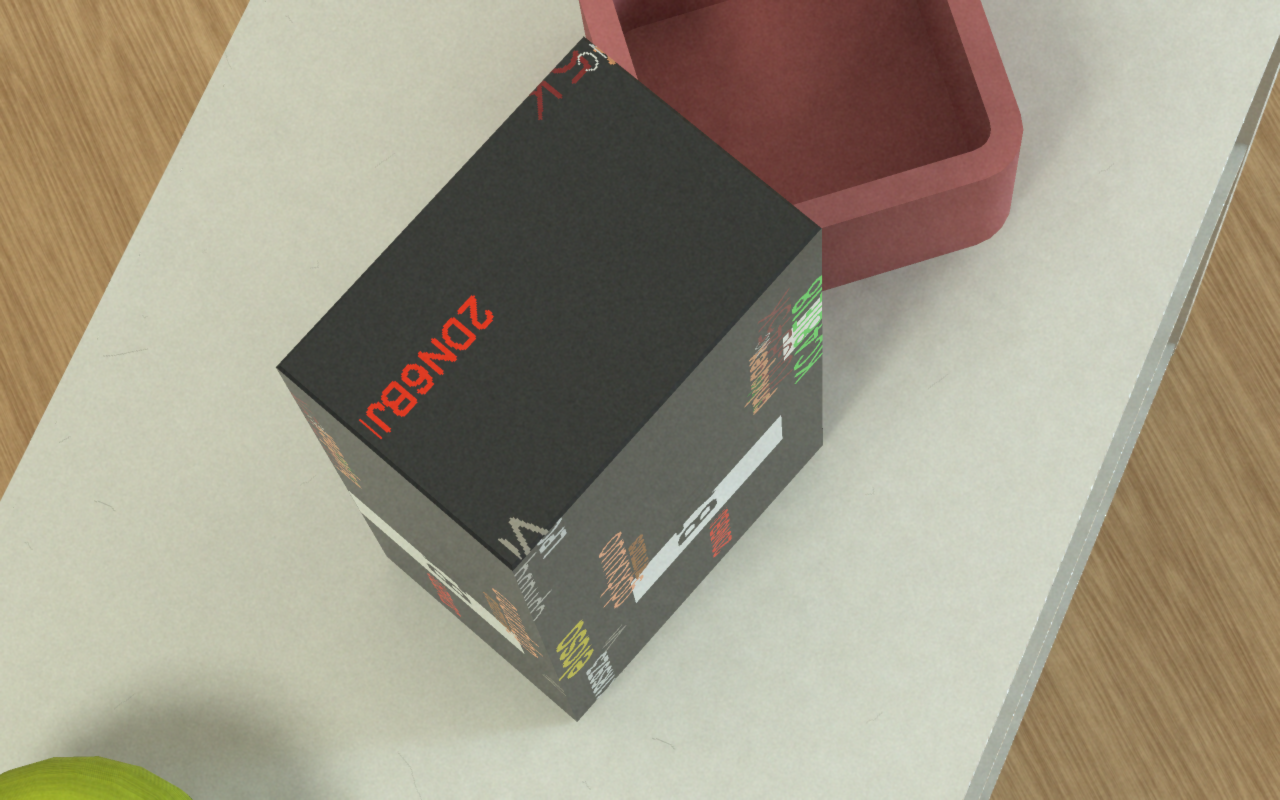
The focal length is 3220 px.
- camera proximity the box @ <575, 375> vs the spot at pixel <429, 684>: box @ <575, 375>
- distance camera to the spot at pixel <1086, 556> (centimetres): 128.6
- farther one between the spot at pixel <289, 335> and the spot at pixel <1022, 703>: spot at pixel <1022, 703>
